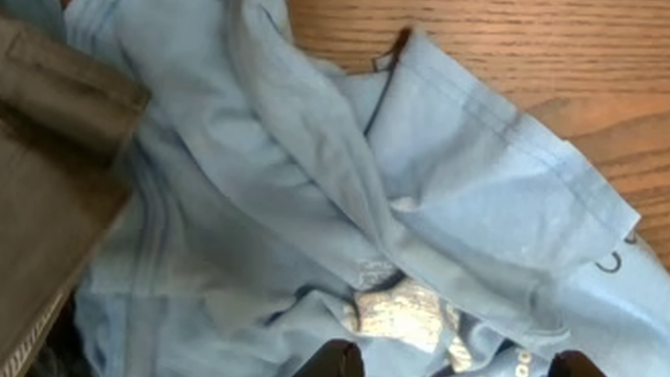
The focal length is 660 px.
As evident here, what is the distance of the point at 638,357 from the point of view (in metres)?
0.327

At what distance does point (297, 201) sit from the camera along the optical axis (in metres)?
0.319

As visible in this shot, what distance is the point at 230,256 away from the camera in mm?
326

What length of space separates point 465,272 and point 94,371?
176mm

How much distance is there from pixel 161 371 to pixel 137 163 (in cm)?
10.1

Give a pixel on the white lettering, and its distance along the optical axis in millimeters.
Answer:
[398, 313], 316 millimeters

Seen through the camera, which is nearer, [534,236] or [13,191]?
[13,191]

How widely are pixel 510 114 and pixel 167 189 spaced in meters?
0.159

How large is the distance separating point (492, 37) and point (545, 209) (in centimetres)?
8.6

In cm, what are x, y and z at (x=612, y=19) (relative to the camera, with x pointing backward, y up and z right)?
(-29.7, 8.2, 13.3)

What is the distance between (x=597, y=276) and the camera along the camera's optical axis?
315mm

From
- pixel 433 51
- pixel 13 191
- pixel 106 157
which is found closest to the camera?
pixel 13 191

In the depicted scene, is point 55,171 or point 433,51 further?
point 433,51

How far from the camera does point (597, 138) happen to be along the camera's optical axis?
0.310m

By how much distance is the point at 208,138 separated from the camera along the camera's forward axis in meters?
0.308

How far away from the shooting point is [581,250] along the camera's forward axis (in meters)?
0.306

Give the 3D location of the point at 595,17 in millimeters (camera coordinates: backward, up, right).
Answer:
(-297, 83, 125)

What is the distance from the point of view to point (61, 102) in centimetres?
25.6
